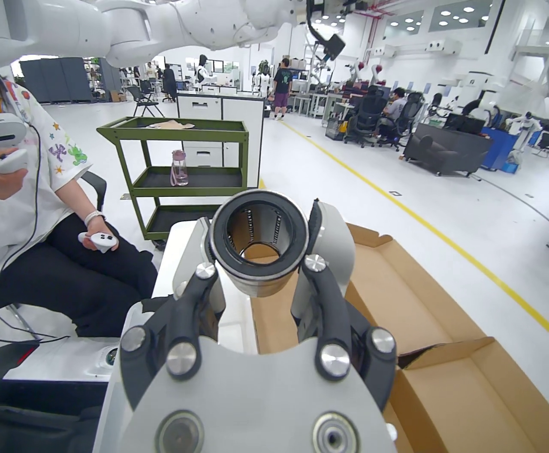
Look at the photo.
depth to the green cart seen at (170,172): 1.27 m
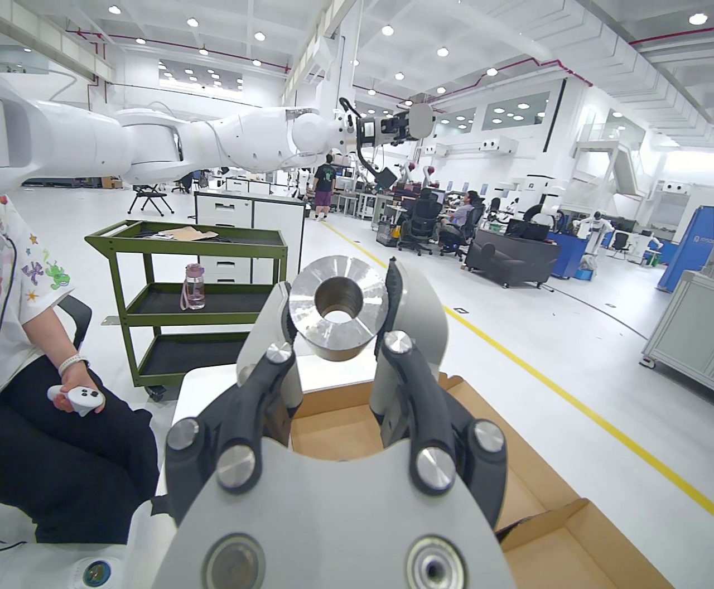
depth to the spot at pixel (445,364): 1.69 m
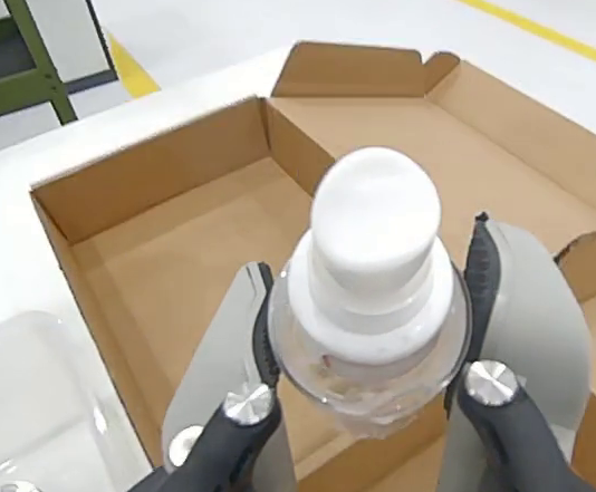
depth to the spot at pixel (554,215): 0.41 m
